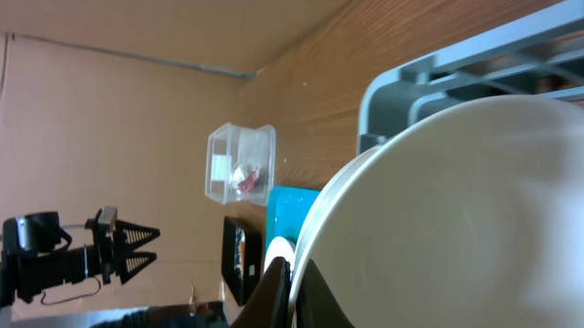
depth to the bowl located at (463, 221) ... 0.125 m
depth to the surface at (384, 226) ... 0.119 m
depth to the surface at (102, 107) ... 0.909 m
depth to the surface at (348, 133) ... 0.413 m
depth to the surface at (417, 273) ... 0.128 m
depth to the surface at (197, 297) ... 1.046 m
